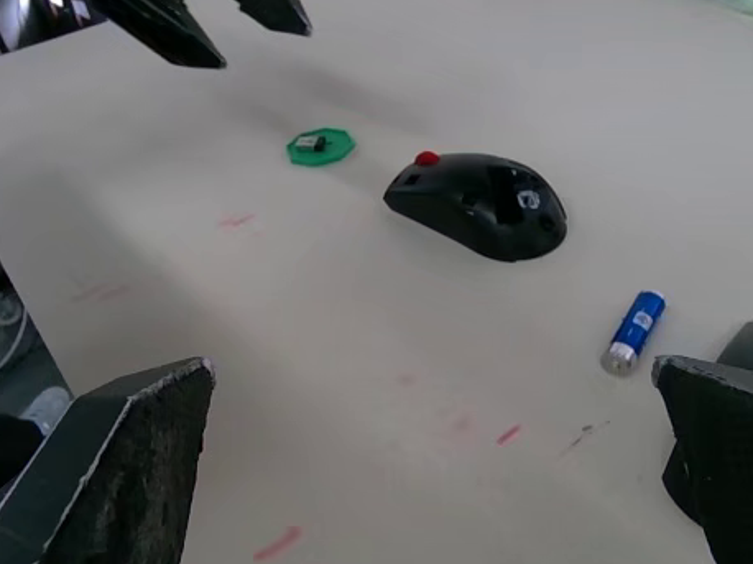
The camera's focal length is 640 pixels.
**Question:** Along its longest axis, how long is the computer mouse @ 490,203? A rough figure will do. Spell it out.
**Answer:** Four inches.

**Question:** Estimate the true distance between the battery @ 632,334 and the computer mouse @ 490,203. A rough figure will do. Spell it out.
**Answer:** Four inches.

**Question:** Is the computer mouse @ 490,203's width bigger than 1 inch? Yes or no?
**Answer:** Yes.

